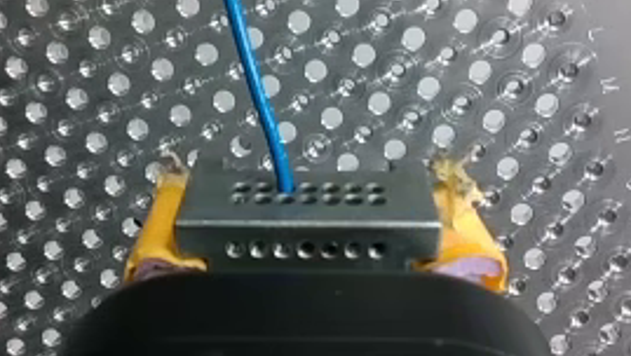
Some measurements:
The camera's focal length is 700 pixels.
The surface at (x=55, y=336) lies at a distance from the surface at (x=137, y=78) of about 13.4 cm.
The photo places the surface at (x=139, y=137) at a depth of 29.7 cm.
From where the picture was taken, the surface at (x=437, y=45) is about 26.8 cm away.
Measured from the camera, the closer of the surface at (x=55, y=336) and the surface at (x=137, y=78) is the surface at (x=137, y=78).
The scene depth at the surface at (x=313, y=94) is 28.1 cm.
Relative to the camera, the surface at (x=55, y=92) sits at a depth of 29.5 cm.
